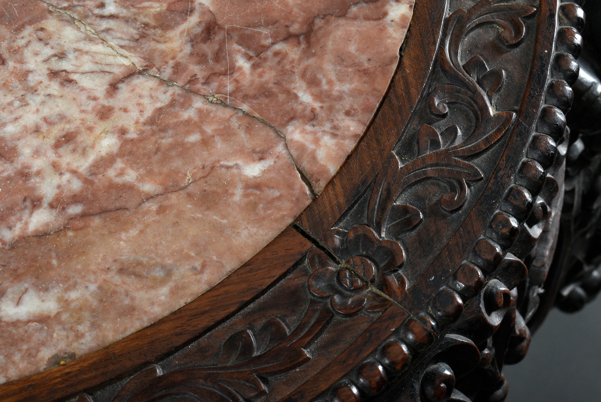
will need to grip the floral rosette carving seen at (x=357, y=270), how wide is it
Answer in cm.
3 centimeters
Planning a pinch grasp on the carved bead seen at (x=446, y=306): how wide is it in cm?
1 centimeter
